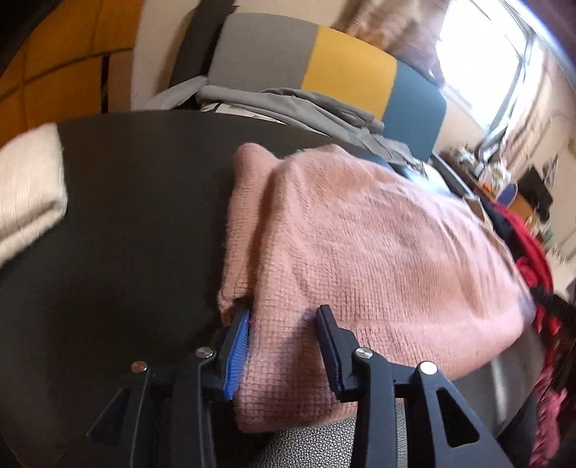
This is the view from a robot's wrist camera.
What's the distance from my viewpoint to the dark bench at pixel (126,215) (mm)? Just the number. Answer: 162
Check whether the distance from the camera to point (293,234) exceeds 90 mm. True or false? Answer: True.
What's the depth of point (466,198) in this frame (mm)? Just the number. Answer: 504
Of the pink sweater at pixel (360,252) and point (415,242), which one is farther from the camera? Answer: point (415,242)
How far would I have to move to get from point (388,103) to the pink sweater at pixel (360,252) in a straight line (mm)? Just the number. Answer: 958
I need the depth offset of point (388,103) relative to point (214,123), please. Measure in mm. Just the number. Answer: 410
If I'm looking through this camera, how far away is point (342,354) (mm)? Just the number. Answer: 79
What's the camera depth reading for point (206,167) (mm)? Just the number. Answer: 233
